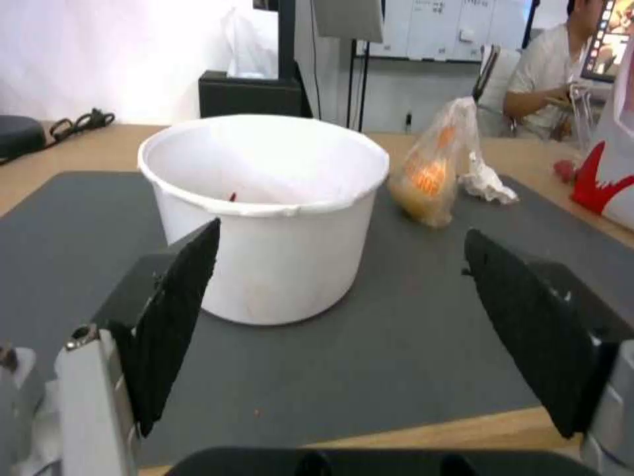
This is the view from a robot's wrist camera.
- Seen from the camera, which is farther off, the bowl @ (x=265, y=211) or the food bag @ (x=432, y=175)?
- The food bag.
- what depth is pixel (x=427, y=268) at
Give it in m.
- 0.362 m.
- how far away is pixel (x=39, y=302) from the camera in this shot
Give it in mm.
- 275 mm.
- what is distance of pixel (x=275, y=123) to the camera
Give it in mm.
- 409 mm.
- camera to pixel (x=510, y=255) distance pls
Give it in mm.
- 102 mm.
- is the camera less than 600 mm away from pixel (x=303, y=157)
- Yes.
